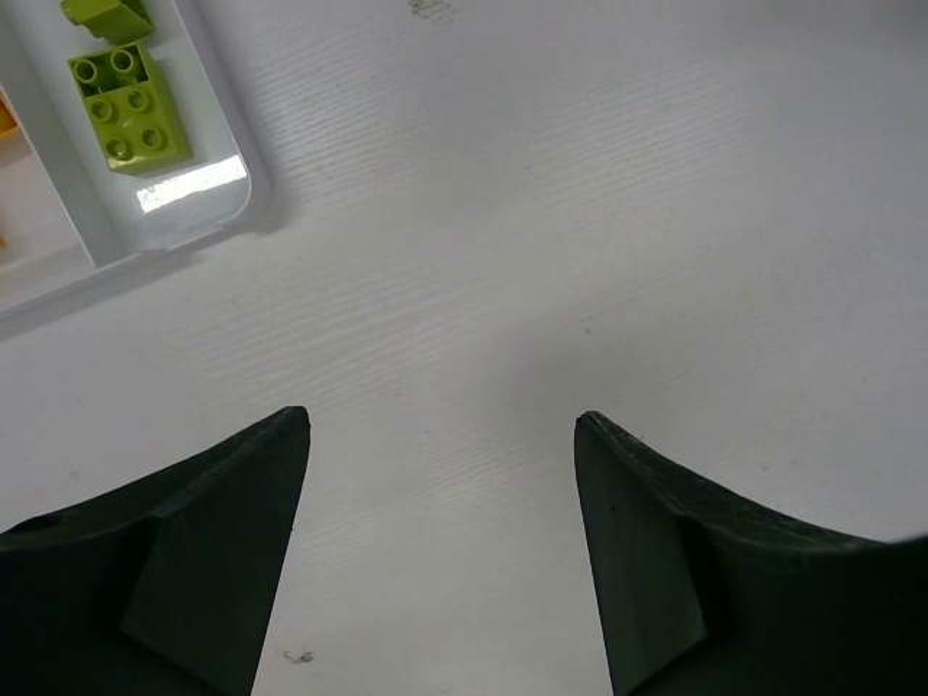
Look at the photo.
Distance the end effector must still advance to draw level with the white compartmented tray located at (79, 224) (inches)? Around 4.5 in forward.
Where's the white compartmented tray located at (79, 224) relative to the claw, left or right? Left, judging by the image.
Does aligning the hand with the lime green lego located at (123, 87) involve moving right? no
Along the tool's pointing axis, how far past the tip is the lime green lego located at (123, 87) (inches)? Estimated 6.2 in.
